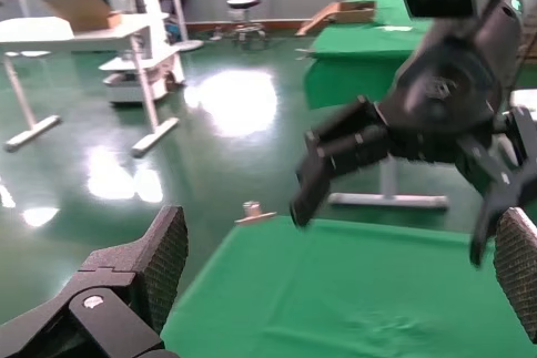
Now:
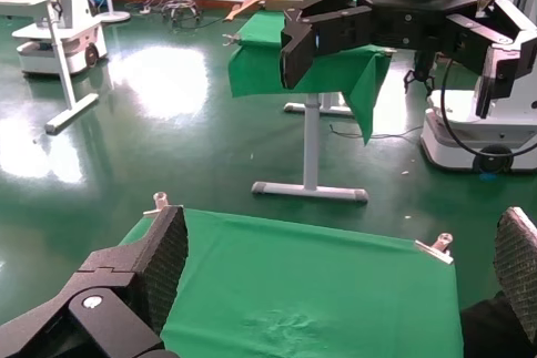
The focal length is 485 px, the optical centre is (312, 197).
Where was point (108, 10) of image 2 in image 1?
[182, 40]
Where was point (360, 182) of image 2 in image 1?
[439, 189]
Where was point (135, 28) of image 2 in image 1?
[208, 54]
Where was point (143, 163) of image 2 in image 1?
[222, 180]
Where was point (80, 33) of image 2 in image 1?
[159, 63]
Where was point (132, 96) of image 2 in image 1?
[208, 118]
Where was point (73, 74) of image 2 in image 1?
[155, 101]
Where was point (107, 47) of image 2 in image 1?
[183, 73]
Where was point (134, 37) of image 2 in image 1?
[208, 62]
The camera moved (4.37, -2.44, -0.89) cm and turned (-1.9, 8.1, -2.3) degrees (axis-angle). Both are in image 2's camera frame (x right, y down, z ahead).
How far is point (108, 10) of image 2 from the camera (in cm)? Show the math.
Match in image 1: (182, 40)
Lens distortion: small
With the camera's turn undone = (182, 40) rotated by (1.9, -8.1, 2.3) degrees = (110, 7)
Parallax in y = 7 - 10 = -3 px, too small to triangulate
Depth by eye ≈ 490.1 cm
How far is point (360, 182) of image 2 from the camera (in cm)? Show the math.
Match in image 1: (439, 189)
Lens distortion: small
With the camera's turn undone = (439, 189) rotated by (1.9, -8.1, 2.3) degrees = (369, 177)
Parallax in x = 369 - 360 = 9 px, too small to triangulate
Depth by eye ≈ 239.4 cm
